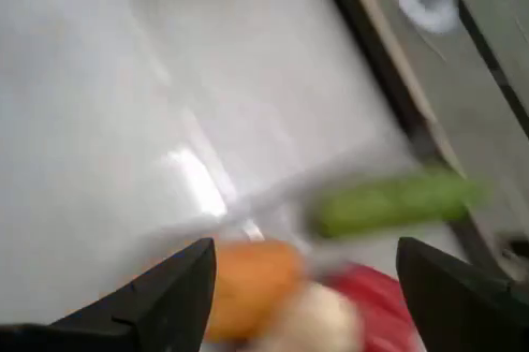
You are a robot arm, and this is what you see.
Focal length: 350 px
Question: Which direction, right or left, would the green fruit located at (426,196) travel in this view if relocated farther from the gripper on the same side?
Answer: right

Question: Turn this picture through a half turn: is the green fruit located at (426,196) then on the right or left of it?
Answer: left

